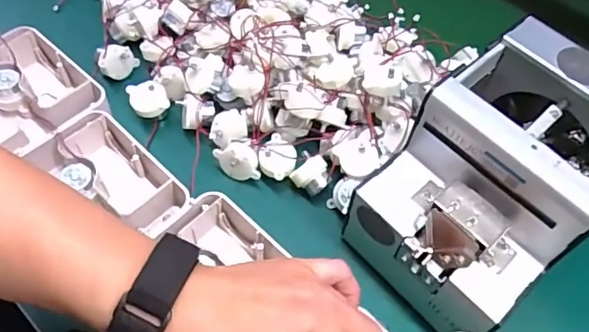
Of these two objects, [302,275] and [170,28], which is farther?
[170,28]

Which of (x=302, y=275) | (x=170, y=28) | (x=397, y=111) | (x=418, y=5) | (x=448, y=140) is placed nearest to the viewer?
(x=302, y=275)

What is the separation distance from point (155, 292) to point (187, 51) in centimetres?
30.7

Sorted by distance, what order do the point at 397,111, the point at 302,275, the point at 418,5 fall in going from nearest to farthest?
the point at 302,275
the point at 397,111
the point at 418,5

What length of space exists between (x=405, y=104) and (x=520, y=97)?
3.65 inches

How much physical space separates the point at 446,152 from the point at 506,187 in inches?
2.19

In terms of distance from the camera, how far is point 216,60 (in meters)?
0.48

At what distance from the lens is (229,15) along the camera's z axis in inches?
19.48

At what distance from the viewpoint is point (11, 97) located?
0.45 metres

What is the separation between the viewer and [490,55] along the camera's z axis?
0.35 meters

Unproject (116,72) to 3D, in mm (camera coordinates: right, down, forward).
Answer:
(-173, -91, 496)

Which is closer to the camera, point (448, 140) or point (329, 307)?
point (329, 307)

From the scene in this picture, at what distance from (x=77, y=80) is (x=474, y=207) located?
358mm

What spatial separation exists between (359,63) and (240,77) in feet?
0.35

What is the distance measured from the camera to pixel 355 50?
0.48 m

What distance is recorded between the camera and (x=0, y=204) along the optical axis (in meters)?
0.27

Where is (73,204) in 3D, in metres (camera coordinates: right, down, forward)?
(-0.124, 0.021, 0.293)

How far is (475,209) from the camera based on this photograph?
33.1 cm

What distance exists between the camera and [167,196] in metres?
0.41

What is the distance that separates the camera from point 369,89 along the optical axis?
0.42 m

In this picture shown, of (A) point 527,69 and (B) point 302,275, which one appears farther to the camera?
(A) point 527,69

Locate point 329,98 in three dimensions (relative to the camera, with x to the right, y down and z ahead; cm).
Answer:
(3.1, -6.0, 44.8)

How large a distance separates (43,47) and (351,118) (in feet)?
0.97
